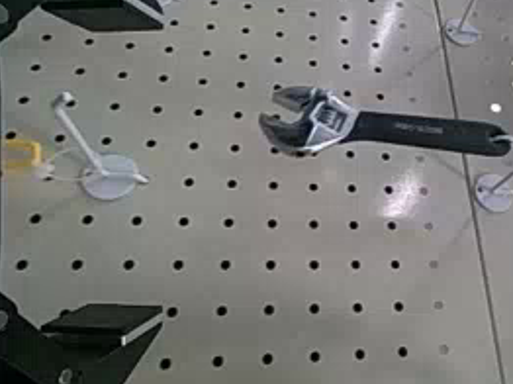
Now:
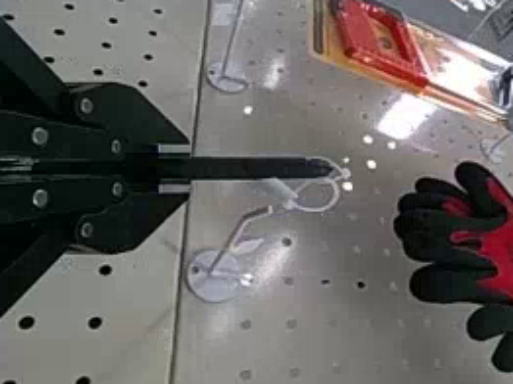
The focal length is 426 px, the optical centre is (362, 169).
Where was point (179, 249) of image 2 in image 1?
[464, 175]
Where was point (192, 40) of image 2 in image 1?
[427, 4]
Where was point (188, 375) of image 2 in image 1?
[493, 262]
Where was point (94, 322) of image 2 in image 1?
[427, 226]
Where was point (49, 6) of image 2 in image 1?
[331, 0]
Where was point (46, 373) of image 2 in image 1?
[411, 256]
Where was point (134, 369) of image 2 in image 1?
[459, 256]
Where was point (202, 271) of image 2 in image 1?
[486, 190]
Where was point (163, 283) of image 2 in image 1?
[461, 199]
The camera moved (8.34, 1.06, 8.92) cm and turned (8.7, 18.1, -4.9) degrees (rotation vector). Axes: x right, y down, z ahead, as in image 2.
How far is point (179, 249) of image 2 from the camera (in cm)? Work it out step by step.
In image 1: (464, 175)
Lens distortion: small
Without the rotation = (464, 175) rotated by (-8.7, -18.1, 4.9) degrees = (324, 243)
Shift in x = 324 - 179 = 145 px
Pixels from centre = 324 - 362 = -38 px
Depth = (focal length * move right - pixels from centre * move ahead) / shift = (426 * 8.34 - (-38) * 8.92) / 145 = (3552.84 - (-338.96)) / 145 = 3891.8 / 145 = 26.8 cm
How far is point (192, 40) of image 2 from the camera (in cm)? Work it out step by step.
In image 1: (427, 4)
Lens distortion: small
Without the rotation = (427, 4) rotated by (-8.7, -18.1, 4.9) degrees = (302, 76)
Shift in x = 302 - 192 = 110 px
Pixels from centre = 302 - 362 = -60 px
Depth = (focal length * move right - pixels from centre * move ahead) / shift = (426 * 8.34 - (-60) * 8.92) / 110 = (3552.84 - (-535.2)) / 110 = 4088.04 / 110 = 37.2 cm
